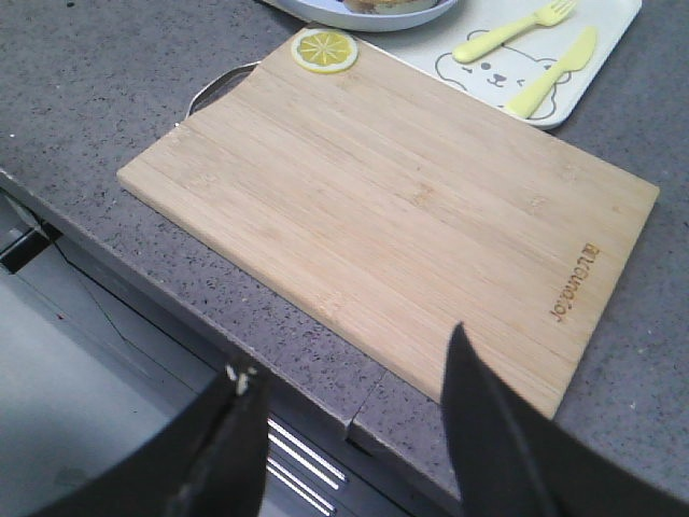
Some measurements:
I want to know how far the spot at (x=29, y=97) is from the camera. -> 43.9 cm
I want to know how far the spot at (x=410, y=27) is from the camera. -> 51.9 cm
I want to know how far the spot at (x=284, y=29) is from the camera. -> 51.0 cm
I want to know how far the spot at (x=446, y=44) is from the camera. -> 50.8 cm
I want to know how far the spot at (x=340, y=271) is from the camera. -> 34.8 cm
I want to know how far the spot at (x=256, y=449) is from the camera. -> 10.9 cm
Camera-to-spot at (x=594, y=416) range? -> 32.3 cm
